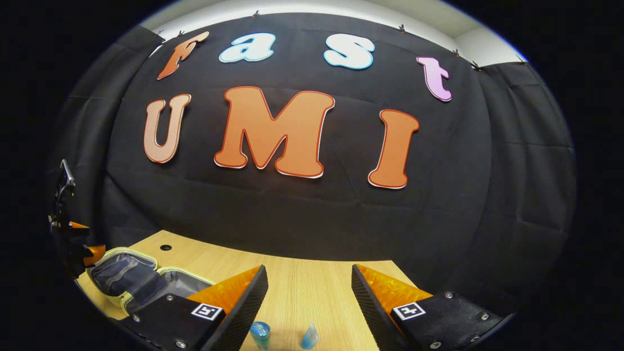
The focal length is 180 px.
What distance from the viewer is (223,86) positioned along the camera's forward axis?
50.4 centimetres

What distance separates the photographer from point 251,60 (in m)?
0.50

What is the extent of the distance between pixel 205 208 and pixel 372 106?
27.76 inches

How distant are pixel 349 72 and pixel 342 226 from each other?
1.991ft

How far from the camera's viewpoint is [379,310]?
6.5cm

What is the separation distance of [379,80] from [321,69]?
0.20m

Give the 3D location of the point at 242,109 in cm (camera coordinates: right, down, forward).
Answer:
(-21.8, -24.2, 51.2)

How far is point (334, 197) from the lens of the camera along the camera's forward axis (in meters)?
0.57

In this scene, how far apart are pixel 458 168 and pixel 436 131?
211 millimetres

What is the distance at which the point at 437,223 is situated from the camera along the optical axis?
60.2cm

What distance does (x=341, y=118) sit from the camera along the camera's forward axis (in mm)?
529

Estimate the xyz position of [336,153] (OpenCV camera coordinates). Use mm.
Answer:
(76, -77, 546)

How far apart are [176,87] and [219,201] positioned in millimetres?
575

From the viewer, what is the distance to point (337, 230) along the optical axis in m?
0.59

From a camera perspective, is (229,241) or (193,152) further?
(229,241)

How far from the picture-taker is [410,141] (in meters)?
0.55

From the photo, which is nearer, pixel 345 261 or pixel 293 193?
pixel 293 193

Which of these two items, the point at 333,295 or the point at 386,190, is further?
the point at 386,190

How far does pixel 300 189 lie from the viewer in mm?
562

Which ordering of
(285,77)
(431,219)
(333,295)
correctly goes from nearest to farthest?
1. (333,295)
2. (285,77)
3. (431,219)

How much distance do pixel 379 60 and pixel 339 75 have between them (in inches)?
7.62

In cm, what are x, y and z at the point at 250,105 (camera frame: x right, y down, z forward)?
(-19.4, -25.7, 51.0)

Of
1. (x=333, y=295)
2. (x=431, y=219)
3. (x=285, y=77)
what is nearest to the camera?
(x=333, y=295)
